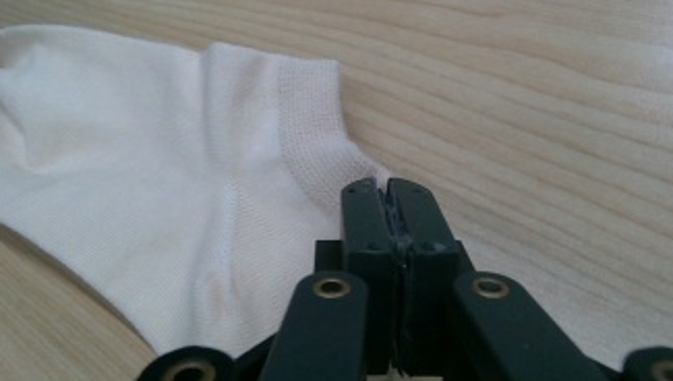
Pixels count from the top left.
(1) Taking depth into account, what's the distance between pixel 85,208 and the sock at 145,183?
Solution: 1.7 cm
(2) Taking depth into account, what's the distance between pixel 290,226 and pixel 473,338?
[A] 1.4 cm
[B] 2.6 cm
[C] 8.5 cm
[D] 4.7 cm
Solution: D
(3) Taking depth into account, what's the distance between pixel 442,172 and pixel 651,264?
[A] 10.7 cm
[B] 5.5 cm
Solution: B
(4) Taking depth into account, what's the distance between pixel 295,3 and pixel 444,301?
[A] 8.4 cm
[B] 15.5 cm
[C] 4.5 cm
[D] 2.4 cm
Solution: B
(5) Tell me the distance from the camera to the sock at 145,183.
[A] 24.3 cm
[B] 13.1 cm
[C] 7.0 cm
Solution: B
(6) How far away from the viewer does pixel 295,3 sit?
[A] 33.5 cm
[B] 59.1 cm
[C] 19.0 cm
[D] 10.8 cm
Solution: C
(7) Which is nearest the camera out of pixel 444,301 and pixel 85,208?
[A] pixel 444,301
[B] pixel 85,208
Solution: A
